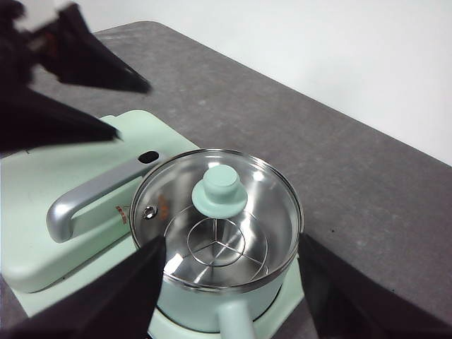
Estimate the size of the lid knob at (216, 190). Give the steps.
True size: about 4.4 cm
Endpoints: (207, 170), (229, 217)
Apparent size = sqrt((229 - 207)^2 + (217 - 170)^2) = 52 px
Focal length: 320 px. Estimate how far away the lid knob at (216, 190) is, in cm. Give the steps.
Depth = focal length * true size / apparent size = 320 * 4.4 / 52 = 27.1 cm
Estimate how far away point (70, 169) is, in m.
0.383
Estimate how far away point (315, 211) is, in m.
0.489
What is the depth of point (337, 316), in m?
0.087
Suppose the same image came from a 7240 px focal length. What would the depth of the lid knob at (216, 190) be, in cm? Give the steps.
Depth = focal length * true size / apparent size = 7240 * 4.4 / 52 = 612.6 cm
